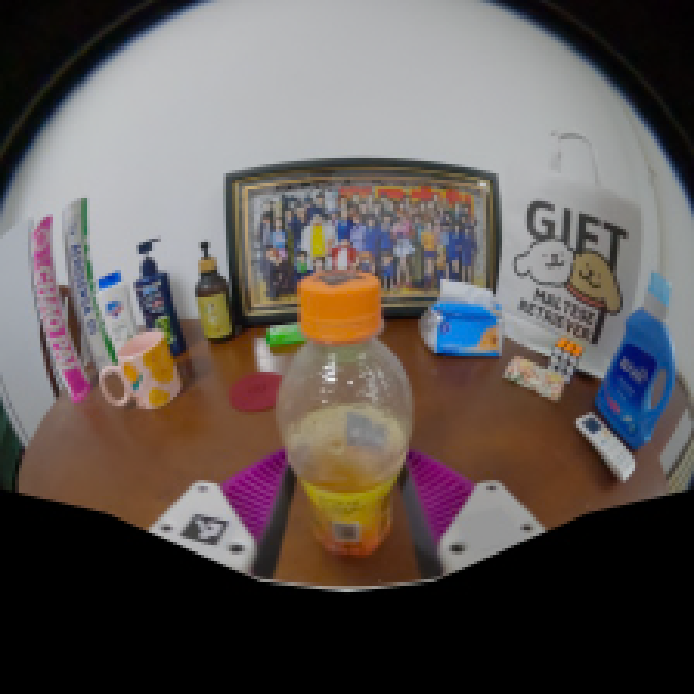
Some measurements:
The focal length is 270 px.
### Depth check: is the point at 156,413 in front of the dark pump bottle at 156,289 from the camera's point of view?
yes

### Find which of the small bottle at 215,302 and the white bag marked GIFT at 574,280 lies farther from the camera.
small bottle

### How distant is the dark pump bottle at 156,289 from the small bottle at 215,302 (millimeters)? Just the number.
127

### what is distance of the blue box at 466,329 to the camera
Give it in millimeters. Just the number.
428

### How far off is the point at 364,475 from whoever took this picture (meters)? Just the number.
0.097

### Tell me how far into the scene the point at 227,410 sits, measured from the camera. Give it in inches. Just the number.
13.5

